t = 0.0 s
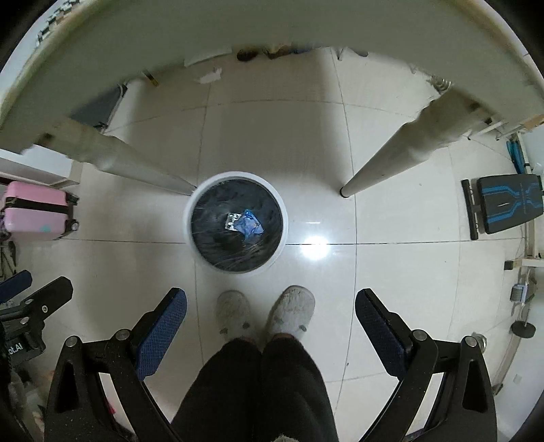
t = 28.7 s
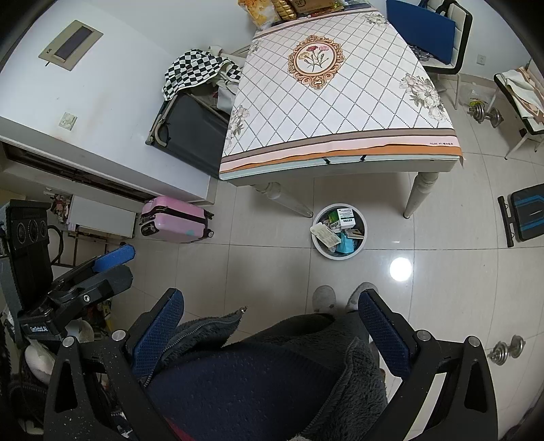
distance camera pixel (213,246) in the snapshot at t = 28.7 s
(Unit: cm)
151.7
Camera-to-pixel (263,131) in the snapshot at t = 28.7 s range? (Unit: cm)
57.5
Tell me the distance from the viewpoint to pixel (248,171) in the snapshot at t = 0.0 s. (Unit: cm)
73.3
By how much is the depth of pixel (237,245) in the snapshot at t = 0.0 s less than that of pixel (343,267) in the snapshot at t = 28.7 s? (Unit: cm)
40.4
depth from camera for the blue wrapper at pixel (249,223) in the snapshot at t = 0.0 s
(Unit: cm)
64.0
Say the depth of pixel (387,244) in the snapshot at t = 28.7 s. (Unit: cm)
97.7
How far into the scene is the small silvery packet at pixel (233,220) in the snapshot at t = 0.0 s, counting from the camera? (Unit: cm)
66.3
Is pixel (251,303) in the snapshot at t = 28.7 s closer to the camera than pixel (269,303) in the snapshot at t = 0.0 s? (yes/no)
No.
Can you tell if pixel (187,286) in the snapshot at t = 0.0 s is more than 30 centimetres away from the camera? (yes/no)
Yes.
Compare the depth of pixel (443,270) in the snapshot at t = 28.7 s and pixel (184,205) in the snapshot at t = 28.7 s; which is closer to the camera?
pixel (443,270) in the snapshot at t = 28.7 s
